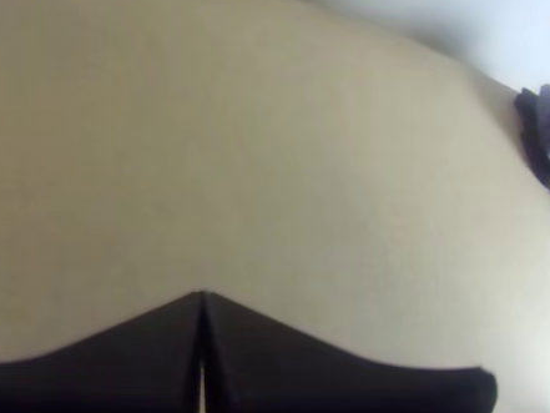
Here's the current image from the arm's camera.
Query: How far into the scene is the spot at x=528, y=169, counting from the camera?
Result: 63.8 cm.
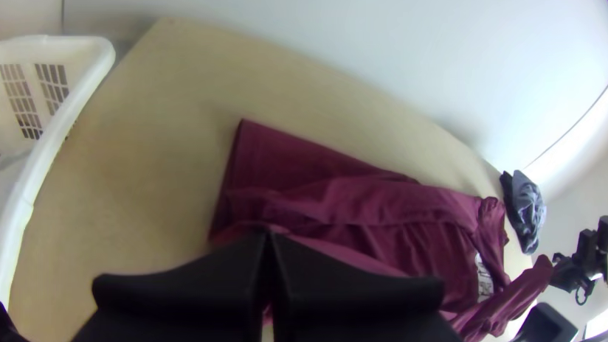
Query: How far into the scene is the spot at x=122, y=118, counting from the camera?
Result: 20.8 cm.
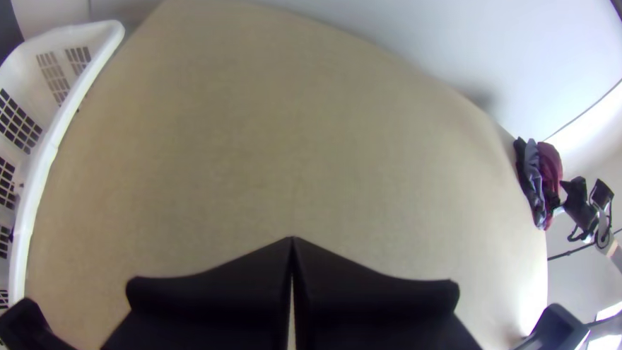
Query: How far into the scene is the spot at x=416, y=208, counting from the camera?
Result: 31.6 cm.
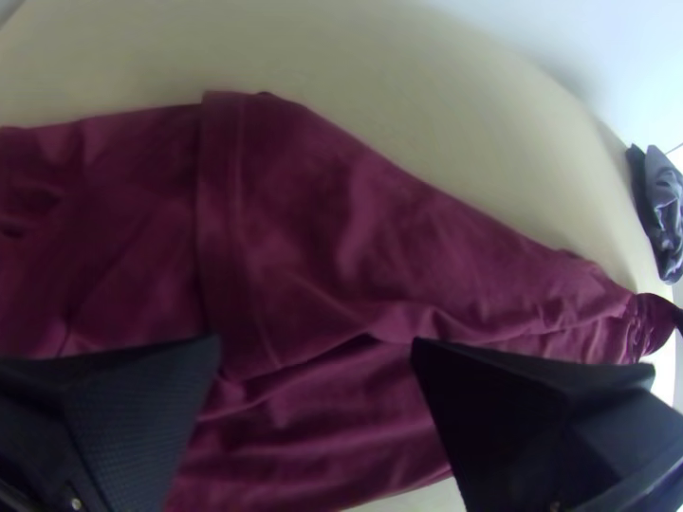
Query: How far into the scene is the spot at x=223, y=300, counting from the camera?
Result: 12.6 cm.
